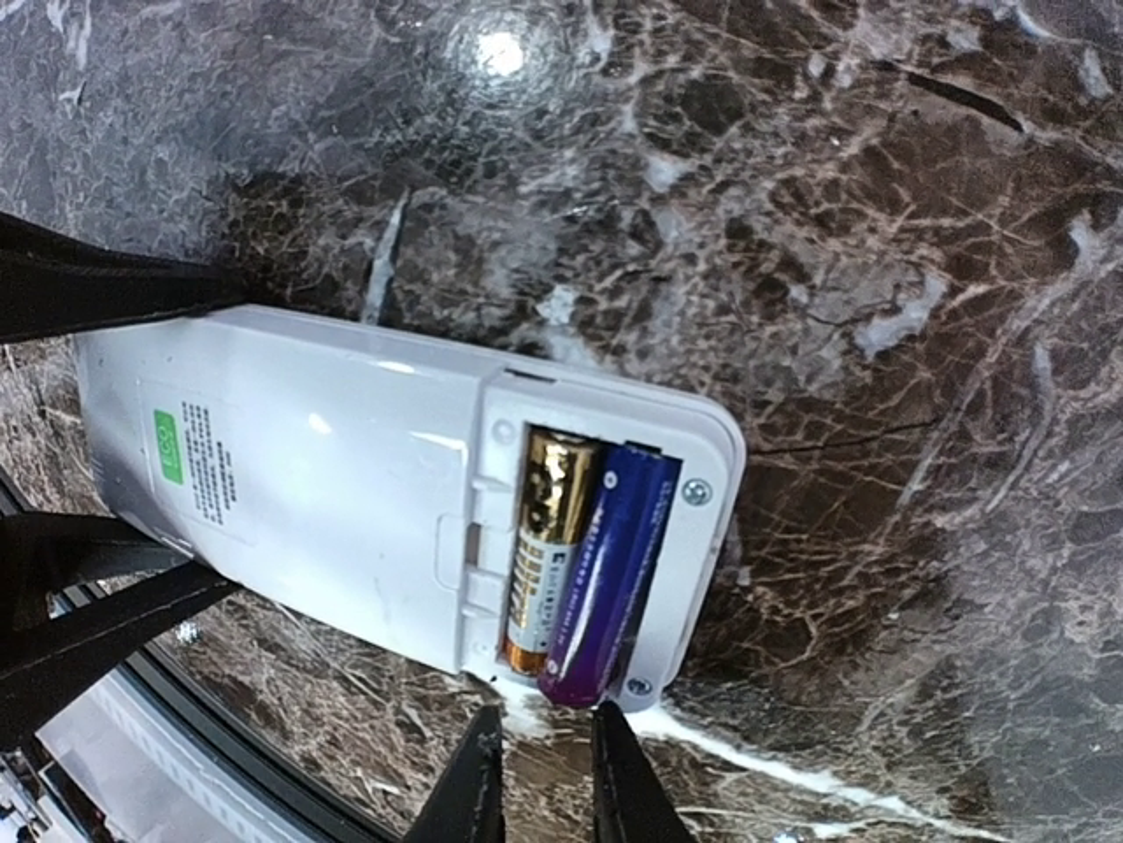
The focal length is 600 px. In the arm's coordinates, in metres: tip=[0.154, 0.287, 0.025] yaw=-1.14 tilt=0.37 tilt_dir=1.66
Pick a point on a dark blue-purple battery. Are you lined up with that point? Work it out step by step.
Dark blue-purple battery: at (622, 543)
Going straight down, the gripper lands at: (576, 670)
Offset right in the picture ~ 0.010 m
Offset up in the picture ~ 0.038 m
Picture right, in the arm's axes = (cos(yaw), sin(yaw)) = (cos(-1.14), sin(-1.14)) = (0.418, -0.909)
Picture up, in the arm's axes = (-sin(yaw), cos(yaw)) = (0.909, 0.418)
Move = offset right * picture right + offset up * picture up = 0.010 * (0.418, -0.909) + 0.038 * (0.909, 0.418) = (0.039, 0.007) m
Target = tip + move = (0.154, 0.287) + (0.039, 0.007) = (0.193, 0.294) m
Length of the move = sqrt(0.039**2 + 0.007**2) = 0.040 m
Lined up (within 0.02 m)? 0.040 >= 0.02, so no
